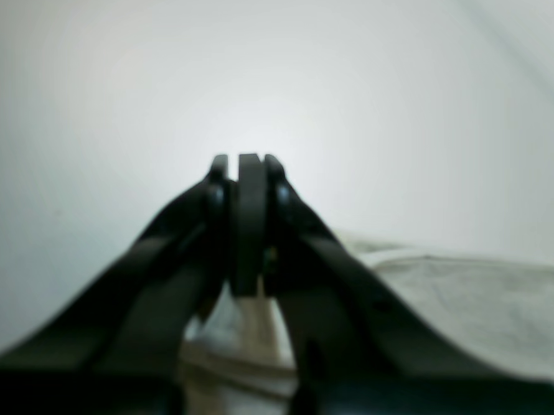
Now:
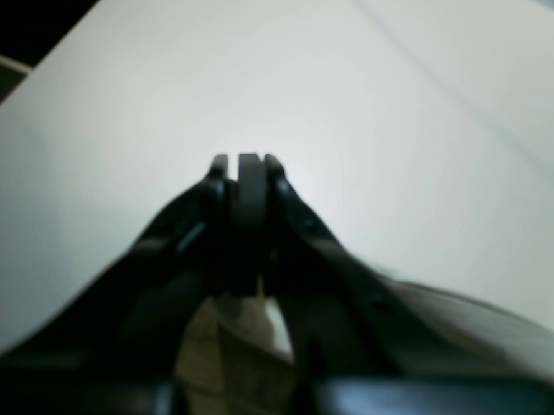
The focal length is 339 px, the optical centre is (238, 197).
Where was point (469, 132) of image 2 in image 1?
[528, 120]
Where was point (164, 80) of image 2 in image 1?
[81, 40]
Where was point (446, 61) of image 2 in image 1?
[501, 5]
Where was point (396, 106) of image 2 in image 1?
[427, 79]
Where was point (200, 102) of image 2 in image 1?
[136, 77]
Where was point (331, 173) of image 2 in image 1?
[329, 192]
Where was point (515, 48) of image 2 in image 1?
out of view
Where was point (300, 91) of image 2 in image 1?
[289, 55]
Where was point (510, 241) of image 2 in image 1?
out of view
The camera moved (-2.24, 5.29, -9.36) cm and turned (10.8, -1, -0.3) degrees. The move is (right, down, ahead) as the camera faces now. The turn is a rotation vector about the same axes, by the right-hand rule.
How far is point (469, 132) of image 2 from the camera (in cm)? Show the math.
In image 1: (528, 120)
Lens distortion: small
Corrected for the turn = (528, 120) rotated by (-10.8, 1, 0.3) degrees = (531, 186)
Shift in x = 531 - 469 = 62 px
Pixels from centre = 531 - 238 = 293 px
Depth = (focal length * move right - pixels from centre * move ahead) / shift = (339 * (-2.24) - 293 * (-9.36)) / 62 = (-759.36 - (-2742.48)) / 62 = 1983.12 / 62 = 32.0 cm
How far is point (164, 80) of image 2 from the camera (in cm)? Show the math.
In image 1: (81, 40)
Lens distortion: small
Corrected for the turn = (81, 40) rotated by (-10.8, 1, 0.3) degrees = (99, 112)
Shift in x = 99 - 164 = -65 px
Pixels from centre = 99 - 238 = -139 px
Depth = (focal length * move right - pixels from centre * move ahead) / shift = (339 * (-2.24) - (-139) * (-9.36)) / (-65) = (-759.36 - 1301.04) / (-65) = -2060.4 / (-65) = 31.7 cm
